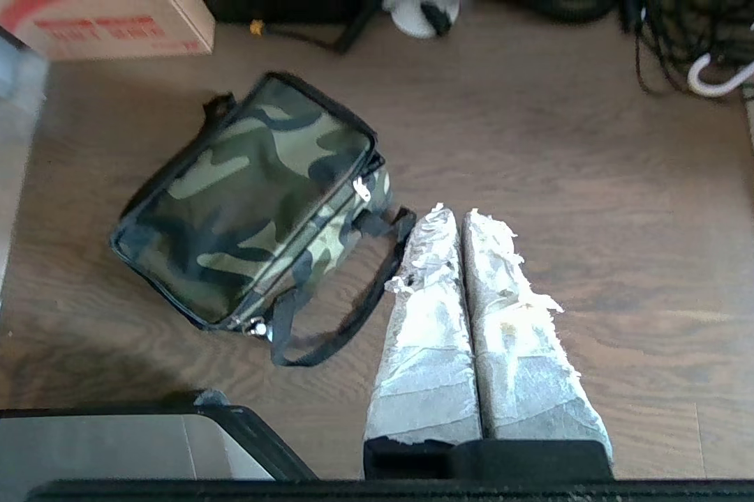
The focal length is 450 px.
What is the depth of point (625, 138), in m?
0.69
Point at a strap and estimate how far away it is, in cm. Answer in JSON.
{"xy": [363, 312], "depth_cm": 64.8}
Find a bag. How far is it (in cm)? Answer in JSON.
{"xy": [250, 203], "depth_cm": 52.2}
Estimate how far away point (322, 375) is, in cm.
63.4
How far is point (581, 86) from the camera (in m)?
0.71
